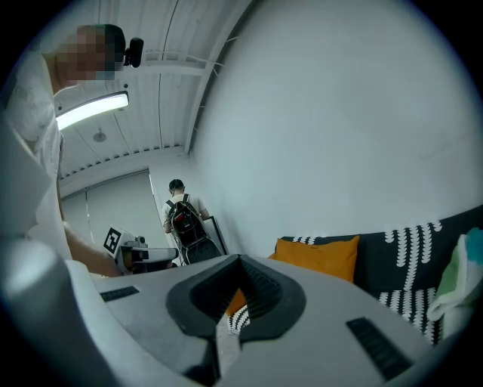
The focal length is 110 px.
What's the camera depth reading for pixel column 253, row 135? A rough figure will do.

Approximately 0.92 m.

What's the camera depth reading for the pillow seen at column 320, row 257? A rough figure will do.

Approximately 0.45 m.

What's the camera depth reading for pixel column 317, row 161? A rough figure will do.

Approximately 0.57 m.

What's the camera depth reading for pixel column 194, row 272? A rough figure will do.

Approximately 0.07 m.

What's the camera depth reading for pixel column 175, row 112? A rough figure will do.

Approximately 1.51 m.

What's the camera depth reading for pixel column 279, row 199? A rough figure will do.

Approximately 0.87 m.

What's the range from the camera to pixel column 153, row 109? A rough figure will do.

Its depth is about 1.24 m.

